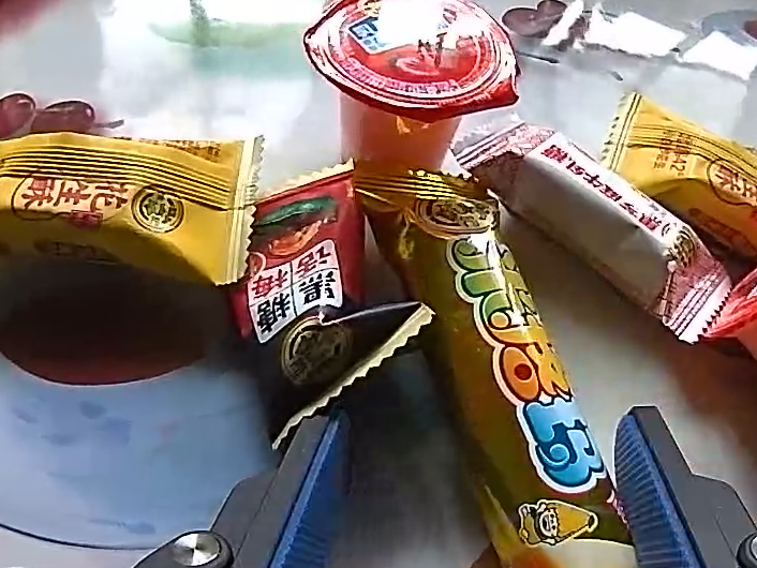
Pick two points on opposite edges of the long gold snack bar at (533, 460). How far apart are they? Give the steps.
Actual size ≈ 2.4 cm
Opposite edges: (471, 484), (592, 438)
Apparent size = √((592 − 471)² + (484 − 438)²) = 129 px
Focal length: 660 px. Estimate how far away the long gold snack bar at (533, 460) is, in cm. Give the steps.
Distance = focal length × actual size ÷ apparent size = 660 × 2.4 ÷ 129 = 12.3 cm
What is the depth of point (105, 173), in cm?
12.7
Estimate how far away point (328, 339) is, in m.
0.119
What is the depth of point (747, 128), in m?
0.219
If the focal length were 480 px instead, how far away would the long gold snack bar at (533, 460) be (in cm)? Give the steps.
Distance = focal length × actual size ÷ apparent size = 480 × 2.4 ÷ 129 = 8.9 cm
